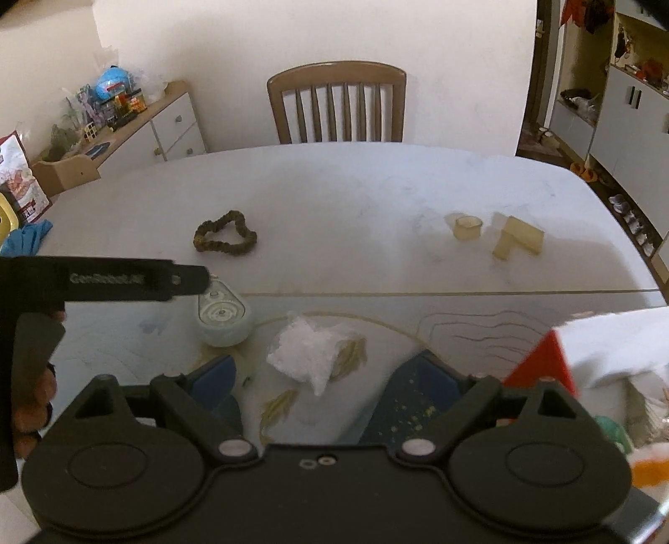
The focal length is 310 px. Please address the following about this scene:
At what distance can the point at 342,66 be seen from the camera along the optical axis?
2.702 ft

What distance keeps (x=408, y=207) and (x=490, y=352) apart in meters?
0.19

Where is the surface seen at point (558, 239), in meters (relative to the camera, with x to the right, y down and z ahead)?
(0.279, -0.058, 0.301)

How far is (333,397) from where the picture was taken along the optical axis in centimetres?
22.0

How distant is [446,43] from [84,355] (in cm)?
124.2

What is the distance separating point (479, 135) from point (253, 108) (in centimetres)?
89.0

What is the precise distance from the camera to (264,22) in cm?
75.0

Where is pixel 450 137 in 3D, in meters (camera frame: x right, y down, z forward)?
(0.481, -0.590, 1.065)

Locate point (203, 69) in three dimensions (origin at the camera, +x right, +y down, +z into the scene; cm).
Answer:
(-45.8, -79.9, 87.3)

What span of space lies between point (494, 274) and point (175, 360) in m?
0.31

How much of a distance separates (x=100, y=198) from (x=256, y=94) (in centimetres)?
75.1

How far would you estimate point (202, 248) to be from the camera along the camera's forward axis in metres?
0.33

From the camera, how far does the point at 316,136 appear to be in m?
1.05

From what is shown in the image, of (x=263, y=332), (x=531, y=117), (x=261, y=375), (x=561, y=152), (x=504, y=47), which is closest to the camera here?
(x=261, y=375)

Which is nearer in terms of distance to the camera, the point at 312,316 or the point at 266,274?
the point at 312,316

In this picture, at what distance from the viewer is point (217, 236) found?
0.34 metres

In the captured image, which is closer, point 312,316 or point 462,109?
point 312,316

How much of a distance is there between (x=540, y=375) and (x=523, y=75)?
1.25m

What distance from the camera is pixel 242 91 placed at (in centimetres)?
95.4

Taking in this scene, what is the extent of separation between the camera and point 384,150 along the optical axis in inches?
17.33

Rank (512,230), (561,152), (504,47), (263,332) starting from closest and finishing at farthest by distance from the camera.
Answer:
1. (263,332)
2. (512,230)
3. (504,47)
4. (561,152)

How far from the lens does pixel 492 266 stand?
28.4 centimetres

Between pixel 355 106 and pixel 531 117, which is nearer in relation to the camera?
pixel 355 106
